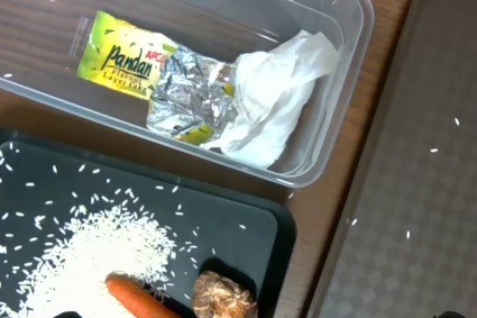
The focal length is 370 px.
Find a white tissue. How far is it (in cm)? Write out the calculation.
Position in the image: (276, 73)
Edges: (227, 155), (306, 31)
Size in the image = √((306 − 227)² + (155 − 31)²) = 147 px
Physical size ≈ 11.5 cm
Depth = focal length × physical size / size in the image = 370 × 11.5 / 147 = 28.9 cm
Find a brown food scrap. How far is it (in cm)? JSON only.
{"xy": [225, 305], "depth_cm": 30.4}
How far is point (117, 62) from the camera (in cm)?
30.5
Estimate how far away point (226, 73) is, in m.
0.291
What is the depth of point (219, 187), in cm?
31.1
